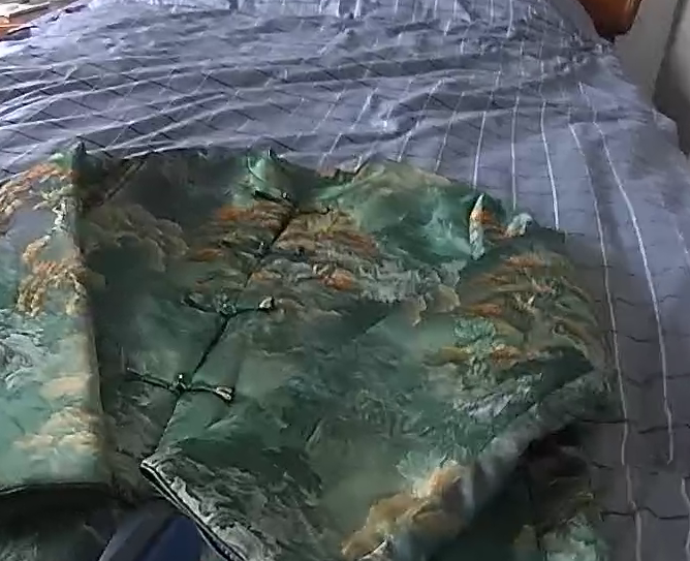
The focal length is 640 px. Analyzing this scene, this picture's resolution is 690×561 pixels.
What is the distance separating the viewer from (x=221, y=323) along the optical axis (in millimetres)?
509

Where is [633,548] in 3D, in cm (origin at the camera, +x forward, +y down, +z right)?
(35.5, 17.4, 18.3)

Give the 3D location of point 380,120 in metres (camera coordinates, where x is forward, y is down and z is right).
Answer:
(0.969, -0.249, 0.050)

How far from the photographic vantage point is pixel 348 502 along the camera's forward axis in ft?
1.12

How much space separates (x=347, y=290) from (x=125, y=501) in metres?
0.27

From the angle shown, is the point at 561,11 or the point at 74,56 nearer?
the point at 74,56

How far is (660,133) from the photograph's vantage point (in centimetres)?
109.7

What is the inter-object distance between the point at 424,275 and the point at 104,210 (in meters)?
0.33

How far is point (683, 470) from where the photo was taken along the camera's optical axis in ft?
1.37

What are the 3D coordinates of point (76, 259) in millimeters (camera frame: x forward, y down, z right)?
(507, -20, -229)

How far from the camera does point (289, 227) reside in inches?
25.37

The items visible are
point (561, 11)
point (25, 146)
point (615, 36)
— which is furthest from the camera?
point (615, 36)

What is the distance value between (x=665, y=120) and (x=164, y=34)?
1.11 m

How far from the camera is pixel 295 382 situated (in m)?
0.43

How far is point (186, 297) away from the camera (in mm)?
533

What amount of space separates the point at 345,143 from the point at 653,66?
168.0cm

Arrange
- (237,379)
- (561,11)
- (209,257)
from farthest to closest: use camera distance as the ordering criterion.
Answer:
1. (561,11)
2. (209,257)
3. (237,379)

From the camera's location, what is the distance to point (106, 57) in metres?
1.19

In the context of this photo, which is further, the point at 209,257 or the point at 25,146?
the point at 25,146

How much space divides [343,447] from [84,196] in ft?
1.28

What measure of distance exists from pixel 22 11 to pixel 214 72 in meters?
1.49

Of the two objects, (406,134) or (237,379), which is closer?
(237,379)

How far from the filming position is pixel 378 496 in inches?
13.61
